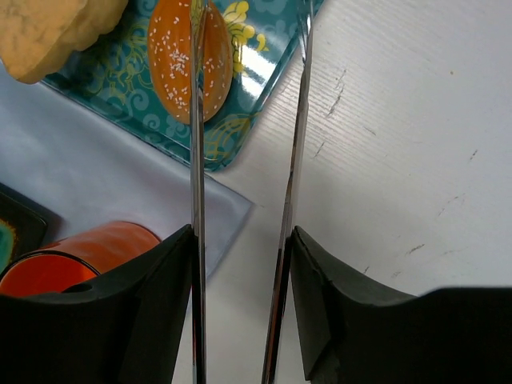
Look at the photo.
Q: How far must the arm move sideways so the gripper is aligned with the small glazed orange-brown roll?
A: Roughly 4.6 cm to the left.
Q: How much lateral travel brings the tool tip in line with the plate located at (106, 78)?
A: It's 11.1 cm to the left.
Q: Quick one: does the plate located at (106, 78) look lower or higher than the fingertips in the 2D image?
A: In the 2D image, the plate located at (106, 78) appears higher than the fingertips.
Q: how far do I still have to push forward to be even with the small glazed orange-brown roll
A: Something like 11.7 cm.
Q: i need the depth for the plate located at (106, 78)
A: Close to 24.0 cm.
